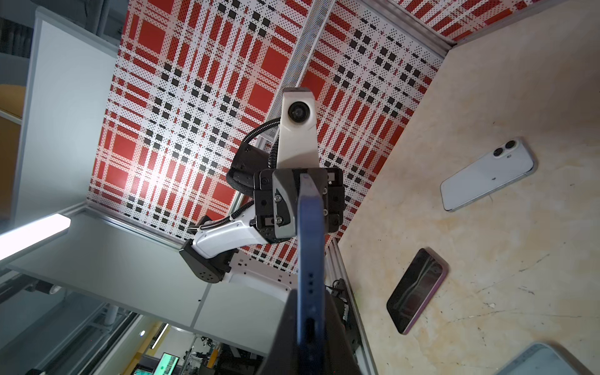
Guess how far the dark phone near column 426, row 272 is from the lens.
38.9cm
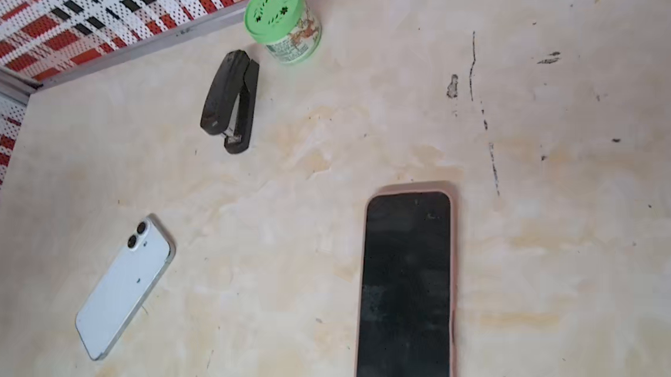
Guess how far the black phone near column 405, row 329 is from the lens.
29.1cm
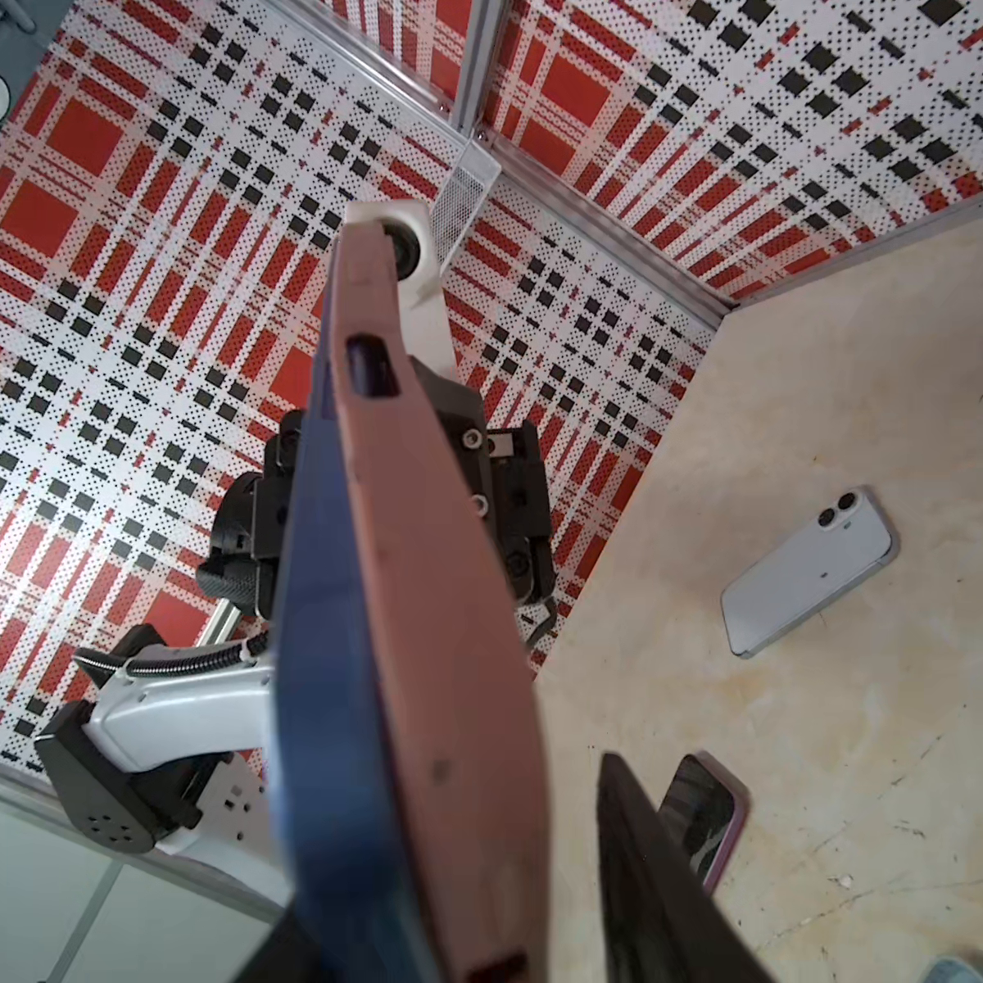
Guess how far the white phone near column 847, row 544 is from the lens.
40.2cm
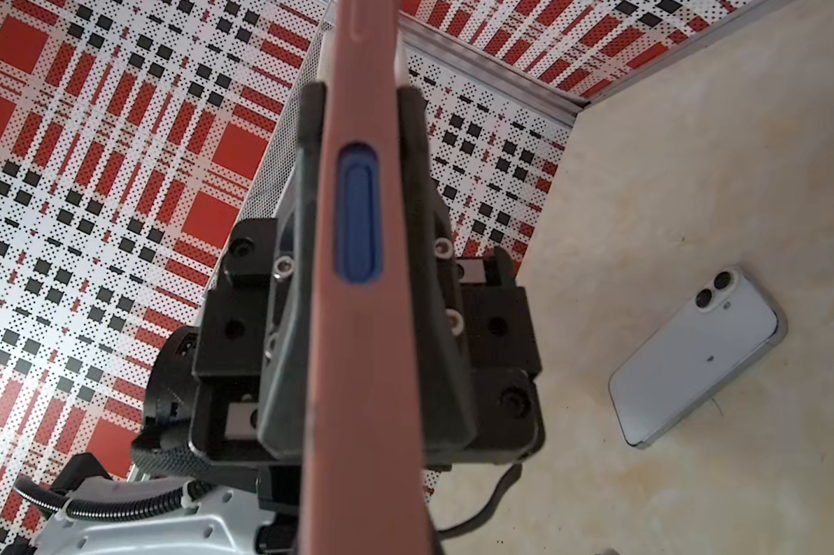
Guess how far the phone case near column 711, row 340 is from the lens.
34.8cm
